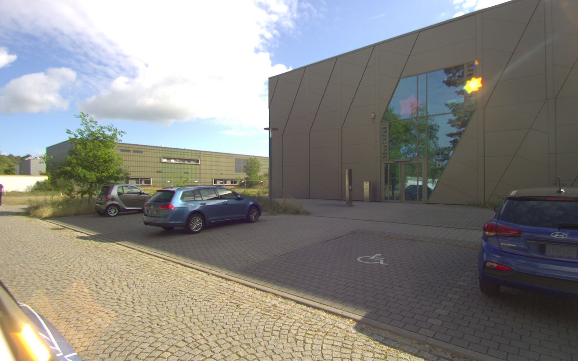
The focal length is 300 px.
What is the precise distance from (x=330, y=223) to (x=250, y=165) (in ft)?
215

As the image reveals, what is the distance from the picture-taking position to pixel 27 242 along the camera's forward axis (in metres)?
8.07

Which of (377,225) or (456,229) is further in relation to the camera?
(377,225)

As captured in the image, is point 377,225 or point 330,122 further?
point 330,122

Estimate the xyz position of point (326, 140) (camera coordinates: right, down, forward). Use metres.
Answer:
(3.01, -2.74, 21.49)

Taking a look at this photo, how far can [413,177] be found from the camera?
17.6 metres

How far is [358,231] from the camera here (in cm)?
914

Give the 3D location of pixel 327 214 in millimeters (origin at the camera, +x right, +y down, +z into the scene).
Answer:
(1937, 1562, 13669)

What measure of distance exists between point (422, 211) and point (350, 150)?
7.57 m

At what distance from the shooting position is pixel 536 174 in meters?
13.9

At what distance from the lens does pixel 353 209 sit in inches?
606

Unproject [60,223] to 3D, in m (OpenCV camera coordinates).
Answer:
(-9.56, 1.83, 12.79)

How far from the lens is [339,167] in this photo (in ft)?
68.1

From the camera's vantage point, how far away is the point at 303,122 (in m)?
22.9

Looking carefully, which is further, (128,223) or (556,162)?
(556,162)

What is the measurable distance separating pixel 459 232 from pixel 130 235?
9.93m

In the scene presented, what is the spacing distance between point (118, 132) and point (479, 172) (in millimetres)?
20190

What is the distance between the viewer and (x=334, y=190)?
2095cm

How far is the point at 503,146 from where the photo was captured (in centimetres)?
1479

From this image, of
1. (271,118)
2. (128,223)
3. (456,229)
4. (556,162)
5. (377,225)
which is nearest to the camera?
(456,229)

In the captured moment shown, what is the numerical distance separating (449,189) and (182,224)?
14.0 m

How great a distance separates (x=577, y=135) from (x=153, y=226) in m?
17.5

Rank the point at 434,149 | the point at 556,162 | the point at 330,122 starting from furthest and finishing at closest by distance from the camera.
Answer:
the point at 434,149, the point at 330,122, the point at 556,162
